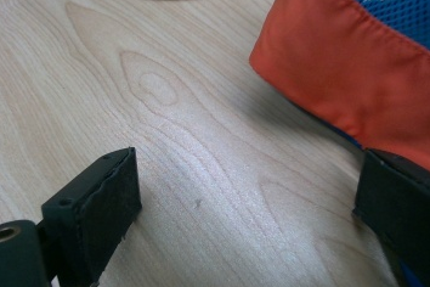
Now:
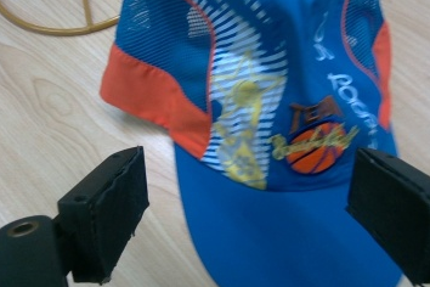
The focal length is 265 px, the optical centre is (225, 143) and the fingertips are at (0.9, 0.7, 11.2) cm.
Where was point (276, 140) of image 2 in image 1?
out of view
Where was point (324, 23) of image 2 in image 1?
out of view
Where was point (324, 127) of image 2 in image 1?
out of view
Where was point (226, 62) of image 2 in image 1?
out of view
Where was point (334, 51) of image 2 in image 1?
out of view
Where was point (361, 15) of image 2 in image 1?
out of view
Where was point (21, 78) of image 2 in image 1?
[102, 49]
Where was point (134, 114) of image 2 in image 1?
[300, 107]
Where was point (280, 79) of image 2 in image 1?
out of view
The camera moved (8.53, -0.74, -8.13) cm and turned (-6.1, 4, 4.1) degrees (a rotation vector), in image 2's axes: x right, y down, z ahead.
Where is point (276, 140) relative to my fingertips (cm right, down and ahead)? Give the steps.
Match in image 1: out of view, so can't triangulate
Depth: about 12.9 cm
Right of the camera = (x - centre x) * depth / focal length = (276 - 225) * 12.9 / 265 = 2.5 cm
Down from the camera = (y - centre y) * depth / focal length = (140 - 143) * 12.9 / 265 = -0.1 cm
From the fingertips = (right, down, depth) - fingertips = (2.5, -0.1, 12.9) - (0.9, 0.7, 11.2) = (1.6, -0.8, 1.7) cm
Is that point where the fingertips would close? no
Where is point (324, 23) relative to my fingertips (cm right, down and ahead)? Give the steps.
Match in image 1: out of view, so can't triangulate
Depth: about 14.8 cm
Right of the camera = (x - centre x) * depth / focal length = (324 - 225) * 14.8 / 265 = 5.5 cm
Down from the camera = (y - centre y) * depth / focal length = (23 - 143) * 14.8 / 265 = -6.7 cm
From the fingertips = (right, down, depth) - fingertips = (5.5, -6.7, 14.8) - (0.9, 0.7, 11.2) = (4.6, -7.4, 3.6) cm
Is that point where the fingertips would close? no
